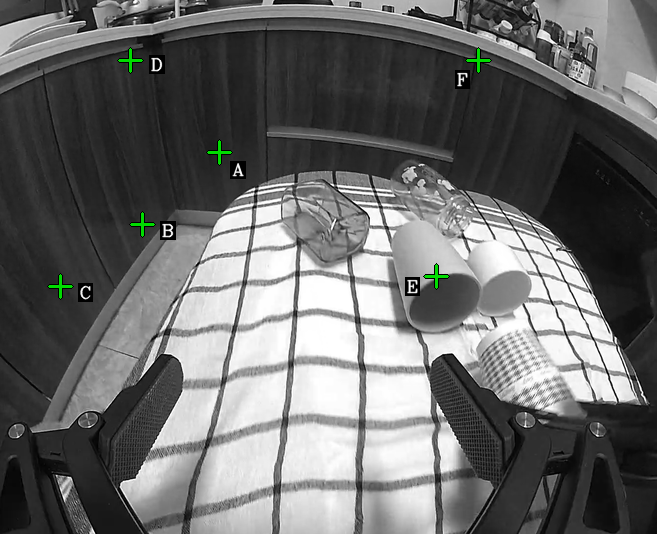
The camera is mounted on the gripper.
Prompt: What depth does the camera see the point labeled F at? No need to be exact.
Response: 62 cm.

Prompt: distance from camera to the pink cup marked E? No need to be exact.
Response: 23 cm.

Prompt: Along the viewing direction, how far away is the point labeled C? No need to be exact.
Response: 49 cm.

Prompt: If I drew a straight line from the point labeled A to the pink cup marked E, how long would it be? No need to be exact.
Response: 88 cm.

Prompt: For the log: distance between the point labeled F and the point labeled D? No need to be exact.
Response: 98 cm.

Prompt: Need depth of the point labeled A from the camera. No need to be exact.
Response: 89 cm.

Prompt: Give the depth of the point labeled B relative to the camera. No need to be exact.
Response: 84 cm.

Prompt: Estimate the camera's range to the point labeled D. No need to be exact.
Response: 56 cm.

